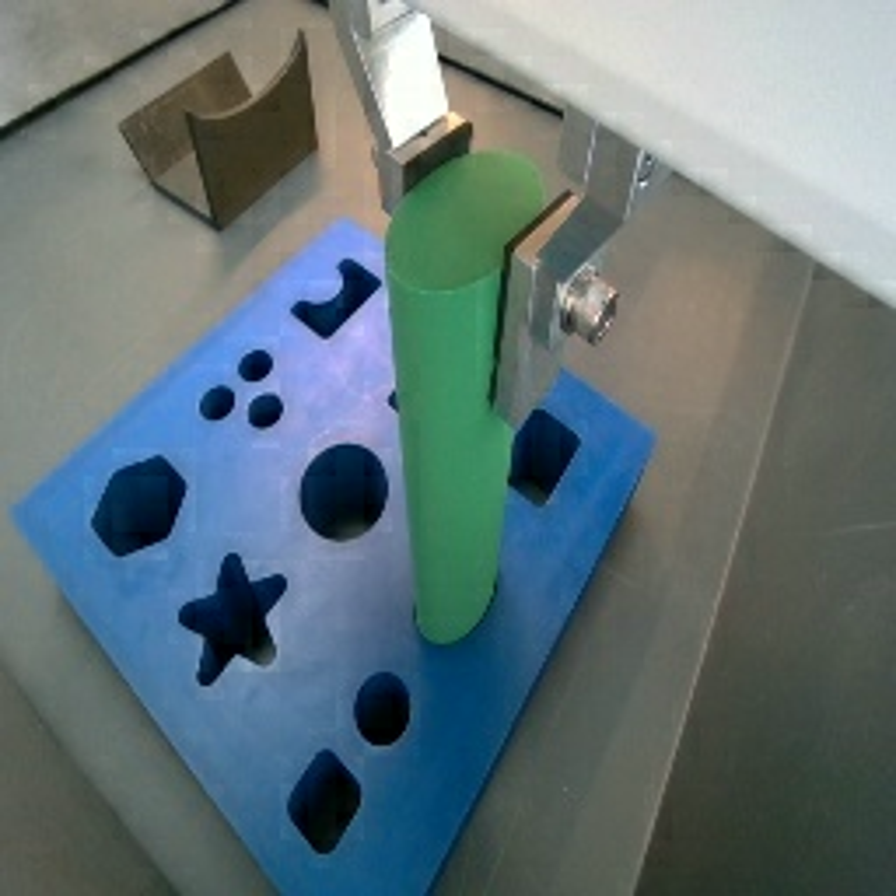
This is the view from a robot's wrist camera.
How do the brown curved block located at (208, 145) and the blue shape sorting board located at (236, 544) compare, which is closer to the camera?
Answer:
The blue shape sorting board
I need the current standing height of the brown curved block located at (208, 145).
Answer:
6.7 cm
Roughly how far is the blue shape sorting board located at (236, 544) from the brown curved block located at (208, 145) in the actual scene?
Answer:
25.9 cm
